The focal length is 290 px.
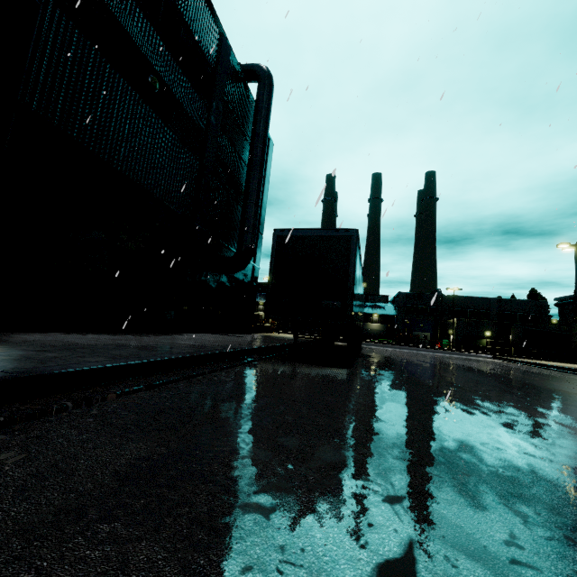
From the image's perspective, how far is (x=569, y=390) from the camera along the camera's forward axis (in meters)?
8.12

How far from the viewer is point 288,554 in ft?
4.04

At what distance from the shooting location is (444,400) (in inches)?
193

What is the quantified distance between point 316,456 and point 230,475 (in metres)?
0.72

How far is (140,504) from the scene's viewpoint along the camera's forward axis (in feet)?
4.80

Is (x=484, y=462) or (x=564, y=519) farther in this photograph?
(x=484, y=462)

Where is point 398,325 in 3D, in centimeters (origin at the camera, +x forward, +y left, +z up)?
(5628, -2137, -712)

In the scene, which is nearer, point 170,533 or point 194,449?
point 170,533

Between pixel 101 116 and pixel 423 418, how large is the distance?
428 inches

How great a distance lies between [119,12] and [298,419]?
1248 cm

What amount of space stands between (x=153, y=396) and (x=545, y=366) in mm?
25077

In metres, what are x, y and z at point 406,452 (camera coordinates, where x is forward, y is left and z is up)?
(2.49, -1.02, -1.41)

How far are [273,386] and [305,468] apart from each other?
8.90ft

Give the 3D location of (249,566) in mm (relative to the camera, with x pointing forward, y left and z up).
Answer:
(1152, 157, -1111)

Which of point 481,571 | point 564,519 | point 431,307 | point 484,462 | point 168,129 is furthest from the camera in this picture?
point 431,307

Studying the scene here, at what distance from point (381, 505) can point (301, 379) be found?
4015 millimetres

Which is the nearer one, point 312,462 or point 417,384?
point 312,462

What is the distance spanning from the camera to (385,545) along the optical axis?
1343mm

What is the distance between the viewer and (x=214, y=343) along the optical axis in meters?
9.05

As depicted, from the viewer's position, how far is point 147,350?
219 inches

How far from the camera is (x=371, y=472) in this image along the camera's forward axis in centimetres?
205

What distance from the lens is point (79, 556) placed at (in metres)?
1.12

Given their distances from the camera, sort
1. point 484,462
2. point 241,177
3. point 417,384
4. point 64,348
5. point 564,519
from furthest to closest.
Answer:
1. point 241,177
2. point 417,384
3. point 64,348
4. point 484,462
5. point 564,519
